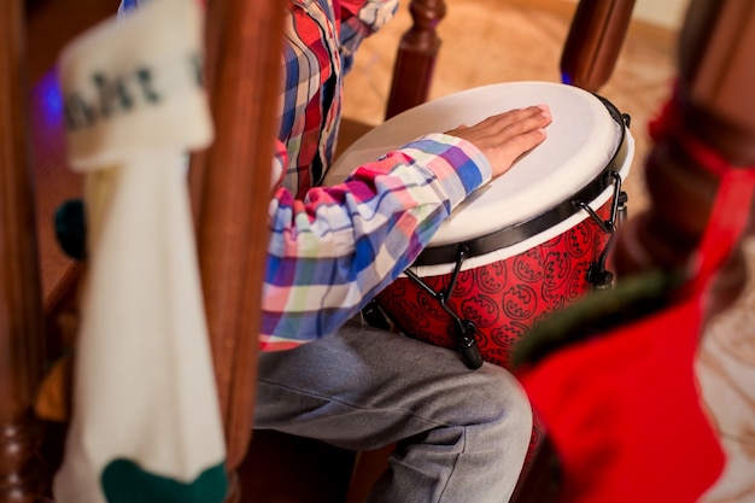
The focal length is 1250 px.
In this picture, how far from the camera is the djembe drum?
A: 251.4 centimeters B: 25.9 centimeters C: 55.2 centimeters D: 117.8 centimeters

D

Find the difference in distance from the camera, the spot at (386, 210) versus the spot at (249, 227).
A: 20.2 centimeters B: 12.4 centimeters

A

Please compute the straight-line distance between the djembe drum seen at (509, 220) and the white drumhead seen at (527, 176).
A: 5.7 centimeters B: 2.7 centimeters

A

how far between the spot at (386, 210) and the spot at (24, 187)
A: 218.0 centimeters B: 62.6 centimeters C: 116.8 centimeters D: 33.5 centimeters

D

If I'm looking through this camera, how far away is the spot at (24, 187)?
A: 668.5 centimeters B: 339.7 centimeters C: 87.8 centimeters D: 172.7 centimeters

C

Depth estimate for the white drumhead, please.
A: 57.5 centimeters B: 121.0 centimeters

B

